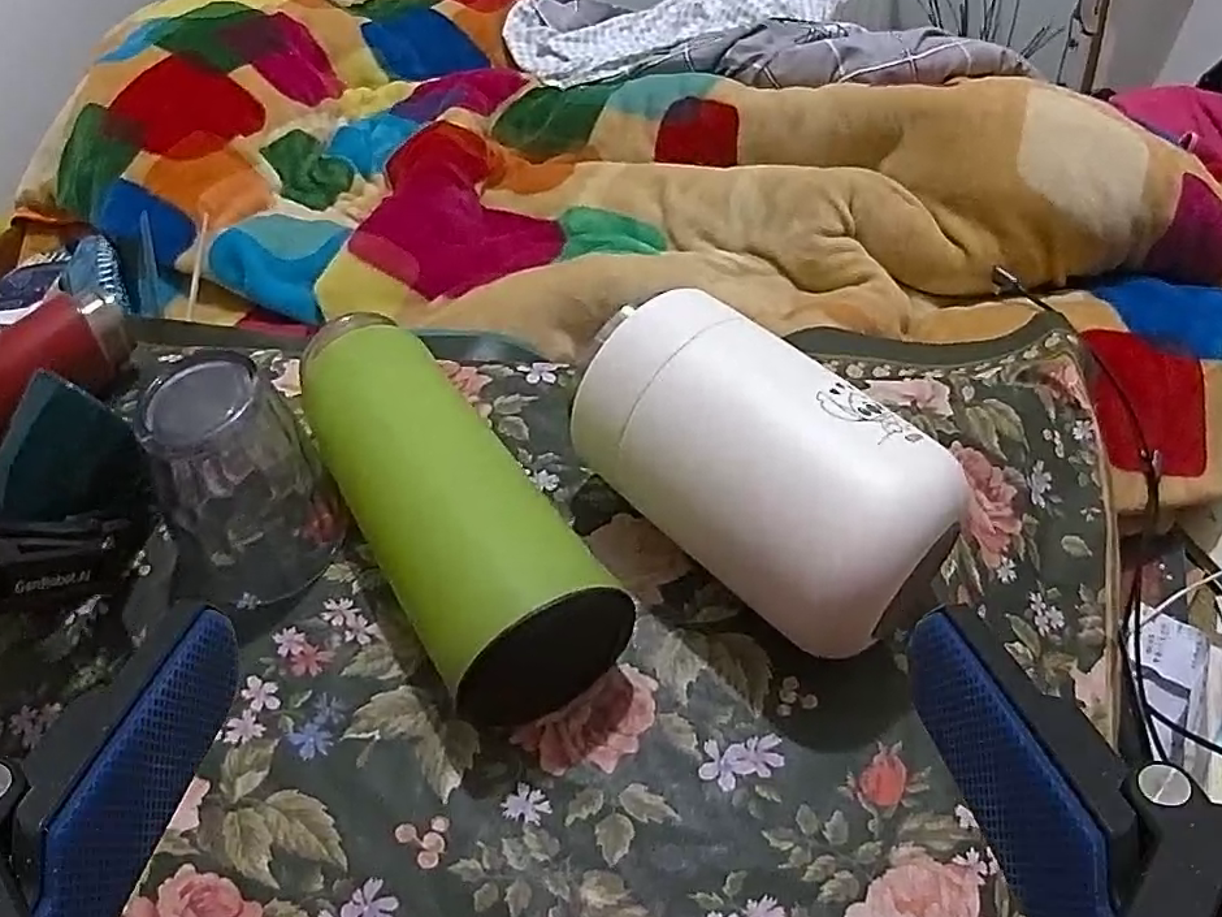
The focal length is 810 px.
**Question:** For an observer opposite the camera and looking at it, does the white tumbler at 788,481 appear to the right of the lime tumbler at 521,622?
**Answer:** no

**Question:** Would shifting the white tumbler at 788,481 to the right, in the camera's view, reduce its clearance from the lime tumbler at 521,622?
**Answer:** no

